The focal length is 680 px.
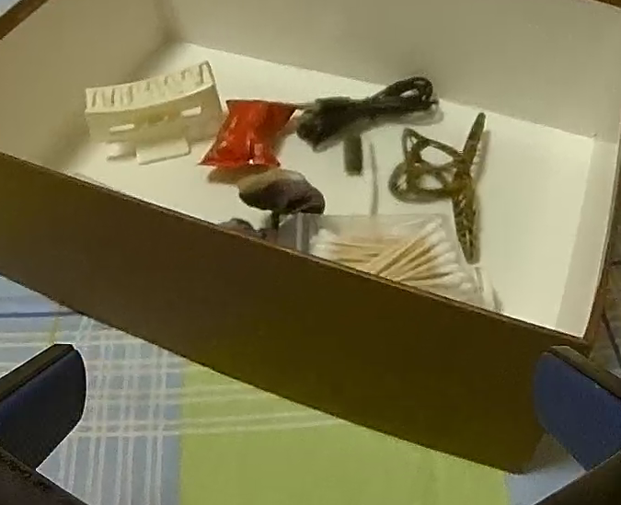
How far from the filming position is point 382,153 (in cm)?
43.4

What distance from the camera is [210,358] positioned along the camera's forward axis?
13.09 inches

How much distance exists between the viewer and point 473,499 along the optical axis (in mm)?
293

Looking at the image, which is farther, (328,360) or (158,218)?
(328,360)

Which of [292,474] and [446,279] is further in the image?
[446,279]

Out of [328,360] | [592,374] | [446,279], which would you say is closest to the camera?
[592,374]

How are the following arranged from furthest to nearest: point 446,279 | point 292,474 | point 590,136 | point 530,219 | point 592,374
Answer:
point 590,136 → point 530,219 → point 446,279 → point 292,474 → point 592,374

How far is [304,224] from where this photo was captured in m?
0.360

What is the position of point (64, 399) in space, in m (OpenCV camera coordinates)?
(-0.045, 0.028, 0.118)

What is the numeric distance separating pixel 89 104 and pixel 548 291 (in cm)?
29.5

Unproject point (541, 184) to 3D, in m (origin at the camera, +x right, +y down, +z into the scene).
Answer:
(0.143, -0.041, 0.409)

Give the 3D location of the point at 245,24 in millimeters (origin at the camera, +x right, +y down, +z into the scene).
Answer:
(-48, -166, 481)

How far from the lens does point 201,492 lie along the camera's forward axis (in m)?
0.303

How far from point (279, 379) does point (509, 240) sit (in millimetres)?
158

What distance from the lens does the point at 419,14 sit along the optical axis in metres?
0.415

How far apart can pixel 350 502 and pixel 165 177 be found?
23.6 cm

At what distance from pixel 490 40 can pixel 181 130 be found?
20.6 cm

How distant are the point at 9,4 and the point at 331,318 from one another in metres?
0.517

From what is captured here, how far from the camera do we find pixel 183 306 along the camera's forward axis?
302 mm

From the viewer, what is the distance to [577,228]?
1.265ft

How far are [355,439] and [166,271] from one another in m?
0.118

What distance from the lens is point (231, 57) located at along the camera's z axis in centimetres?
50.7

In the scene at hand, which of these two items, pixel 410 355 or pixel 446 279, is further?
pixel 446 279
